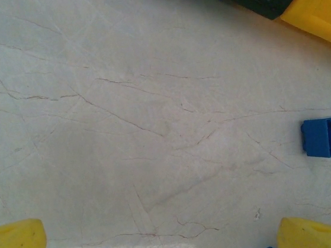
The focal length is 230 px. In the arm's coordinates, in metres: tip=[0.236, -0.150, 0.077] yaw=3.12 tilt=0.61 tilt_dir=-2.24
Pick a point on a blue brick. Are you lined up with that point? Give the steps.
Blue brick: at (328, 135)
Going straight down, the gripper lands at: (123, 199)
Error right in the picture ≈ 0.165 m
Error up in the picture ≈ 0.043 m
Picture right, in the arm's axes = (cos(yaw), sin(yaw)) = (cos(3.12), sin(3.12)) = (-1.000, 0.022)
Picture up, in the arm's axes = (-sin(yaw), cos(yaw)) = (-0.022, -1.000)
Move = error right × picture right + error up × picture up = 0.165 × (-1.000, 0.022) + 0.043 × (-0.022, -1.000) = (-0.166, -0.039) m
Target = tip + move = (0.236, -0.150) + (-0.166, -0.039) = (0.070, -0.189) m
Distance to move = √((-0.166)² + (-0.039)²) = 0.171 m
Lined up (within 0.02 m)? 0.171 ≥ 0.02, so no
